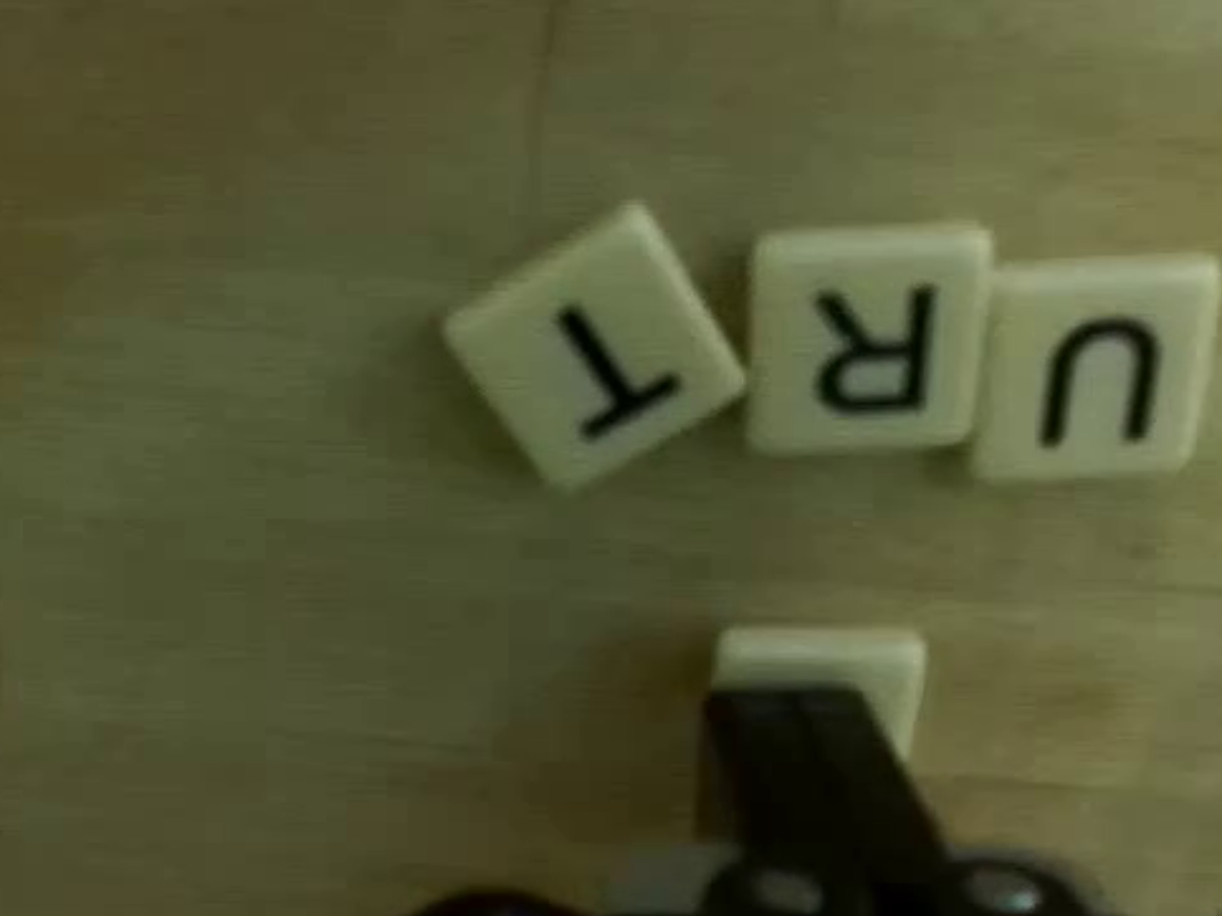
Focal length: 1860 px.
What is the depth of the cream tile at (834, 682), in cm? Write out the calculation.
Physical size ≈ 2.1 cm
Edge pixels: (714, 658), (925, 700)
Size in pixels = √((925 - 714)² + (700 - 658)²) = 215 px
Distance from the camera = focal length · physical size / size in pixels = 1860 · 2.1 / 215 = 18.2 cm
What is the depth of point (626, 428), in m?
0.153
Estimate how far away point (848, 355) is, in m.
0.150
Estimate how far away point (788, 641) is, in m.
0.170
